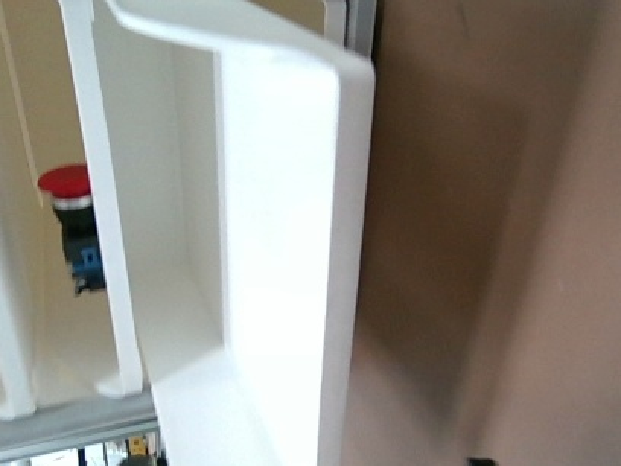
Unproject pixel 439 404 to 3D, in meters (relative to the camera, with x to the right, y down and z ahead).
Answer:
(0.071, 0.095, 0.317)

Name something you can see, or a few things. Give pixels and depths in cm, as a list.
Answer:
- red-capped button (69, 206): 36.1 cm

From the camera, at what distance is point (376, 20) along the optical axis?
343 millimetres

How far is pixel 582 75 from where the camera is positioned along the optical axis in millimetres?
203

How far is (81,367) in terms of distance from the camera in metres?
0.413

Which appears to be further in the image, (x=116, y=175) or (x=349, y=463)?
(x=349, y=463)

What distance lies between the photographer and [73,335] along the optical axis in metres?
0.433

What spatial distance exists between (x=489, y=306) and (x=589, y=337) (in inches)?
2.37

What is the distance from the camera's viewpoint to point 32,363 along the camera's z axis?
15.40 inches

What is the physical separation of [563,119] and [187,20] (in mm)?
141

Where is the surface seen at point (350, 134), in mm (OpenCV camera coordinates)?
(12, -30, 182)

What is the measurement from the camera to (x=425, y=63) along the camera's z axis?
0.298m

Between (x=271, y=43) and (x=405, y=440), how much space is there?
26.8cm

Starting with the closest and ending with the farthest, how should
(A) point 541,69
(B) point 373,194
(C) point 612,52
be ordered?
(C) point 612,52
(A) point 541,69
(B) point 373,194

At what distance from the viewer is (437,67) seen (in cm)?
28.8

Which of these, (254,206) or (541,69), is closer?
(541,69)

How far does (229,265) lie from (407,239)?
0.393ft

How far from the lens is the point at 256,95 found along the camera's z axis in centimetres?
27.9
